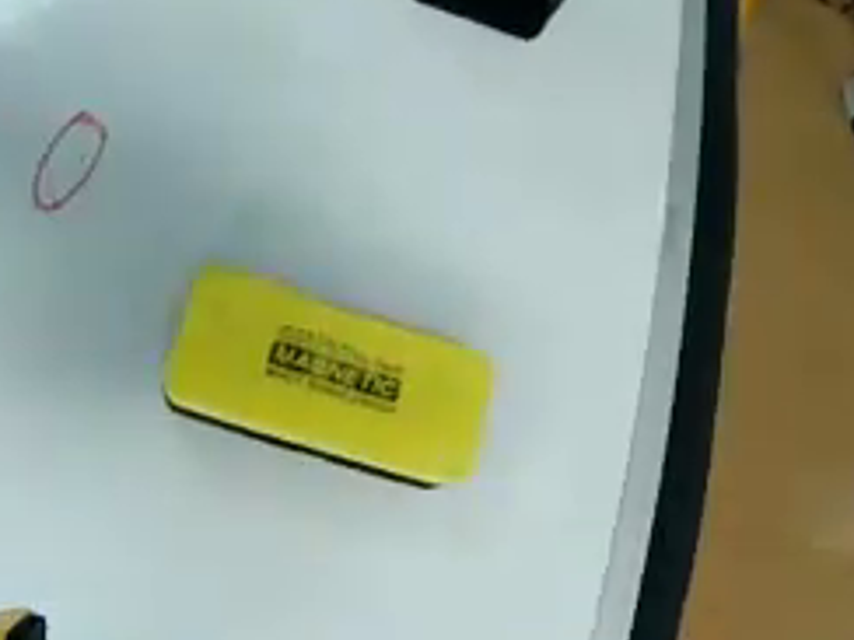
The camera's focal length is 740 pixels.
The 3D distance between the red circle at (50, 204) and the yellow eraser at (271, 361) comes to 112 mm.
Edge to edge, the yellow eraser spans 49 mm.
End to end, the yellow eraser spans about 108 mm.
